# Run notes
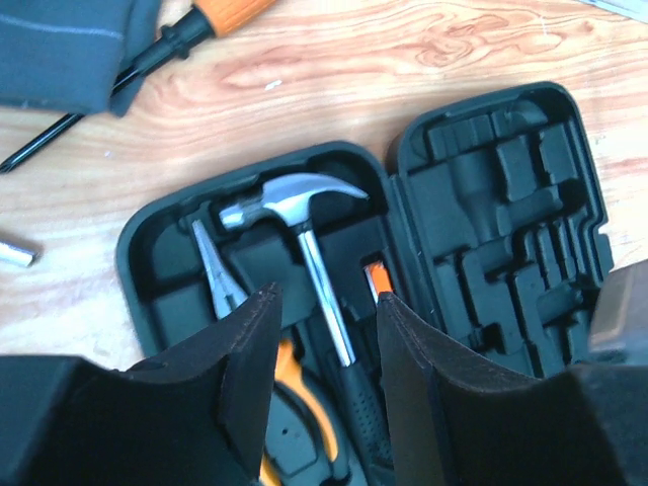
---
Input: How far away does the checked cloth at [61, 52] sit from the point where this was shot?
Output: 16.9cm.
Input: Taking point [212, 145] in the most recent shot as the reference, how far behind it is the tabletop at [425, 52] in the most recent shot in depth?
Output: 4.2cm behind.
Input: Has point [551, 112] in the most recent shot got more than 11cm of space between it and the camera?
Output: Yes.
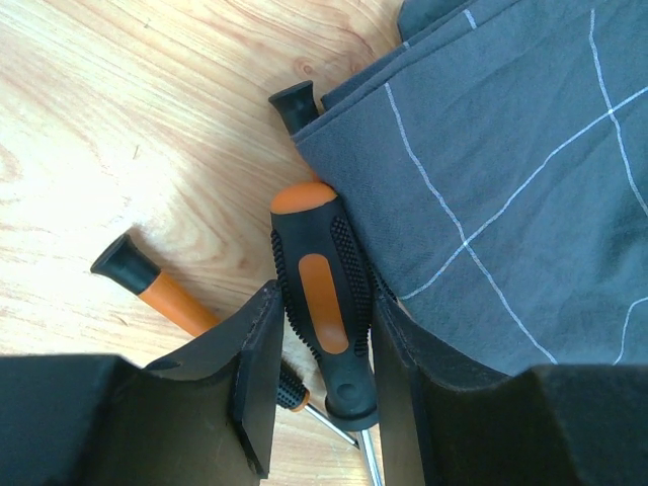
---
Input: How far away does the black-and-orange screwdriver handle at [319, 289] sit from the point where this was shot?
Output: The camera is 13.1cm from the black-and-orange screwdriver handle at [319, 289].
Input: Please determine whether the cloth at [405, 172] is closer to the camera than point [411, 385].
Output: No.
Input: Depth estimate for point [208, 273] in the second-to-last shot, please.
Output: Depth: 20.1cm.
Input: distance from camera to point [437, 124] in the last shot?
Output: Around 13.6cm.
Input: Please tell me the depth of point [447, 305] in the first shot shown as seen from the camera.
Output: 24.0cm, roughly.
